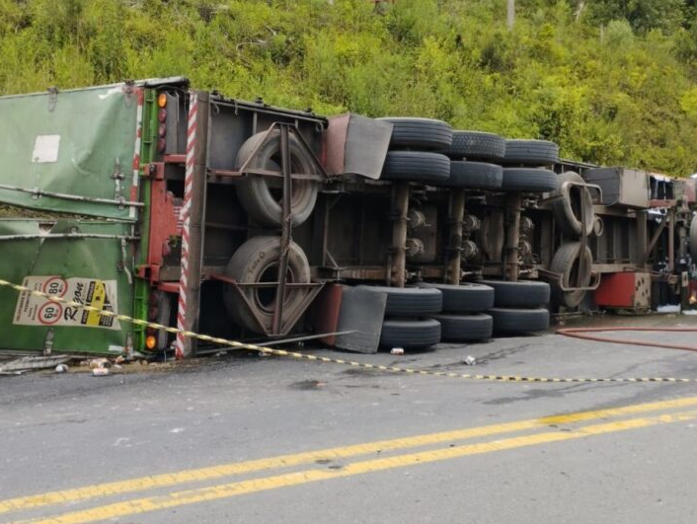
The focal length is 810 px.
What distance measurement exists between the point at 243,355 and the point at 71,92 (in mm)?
2821

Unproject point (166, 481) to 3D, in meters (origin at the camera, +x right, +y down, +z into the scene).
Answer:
(-0.90, 1.09, 3.97)

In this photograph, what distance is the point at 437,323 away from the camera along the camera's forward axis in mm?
8432

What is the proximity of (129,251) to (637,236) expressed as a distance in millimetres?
9033

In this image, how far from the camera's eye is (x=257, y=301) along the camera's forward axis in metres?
7.40

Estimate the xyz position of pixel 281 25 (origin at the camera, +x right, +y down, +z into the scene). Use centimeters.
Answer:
(-152, -537, 1843)

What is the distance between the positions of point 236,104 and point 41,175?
5.98ft

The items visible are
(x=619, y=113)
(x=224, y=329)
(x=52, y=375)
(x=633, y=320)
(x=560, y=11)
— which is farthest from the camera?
(x=560, y=11)

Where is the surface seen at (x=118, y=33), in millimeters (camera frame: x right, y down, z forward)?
(-4063, -4055, 14215)

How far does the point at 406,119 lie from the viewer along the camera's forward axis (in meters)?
8.41

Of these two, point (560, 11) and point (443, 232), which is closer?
point (443, 232)

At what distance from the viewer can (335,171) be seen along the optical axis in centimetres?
813

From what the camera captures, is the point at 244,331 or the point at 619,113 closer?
the point at 244,331

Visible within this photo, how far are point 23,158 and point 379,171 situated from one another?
10.9 feet

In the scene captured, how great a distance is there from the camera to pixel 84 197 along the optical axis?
6744mm

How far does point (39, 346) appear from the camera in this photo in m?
6.71

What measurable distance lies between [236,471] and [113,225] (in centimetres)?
323

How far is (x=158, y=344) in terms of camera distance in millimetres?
6859

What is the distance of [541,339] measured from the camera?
981cm

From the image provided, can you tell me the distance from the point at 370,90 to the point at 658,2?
26.6m

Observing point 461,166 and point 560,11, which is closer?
point 461,166

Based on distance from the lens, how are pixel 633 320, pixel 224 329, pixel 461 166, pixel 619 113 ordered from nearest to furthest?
1. pixel 224 329
2. pixel 461 166
3. pixel 633 320
4. pixel 619 113

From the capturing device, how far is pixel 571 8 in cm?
3728
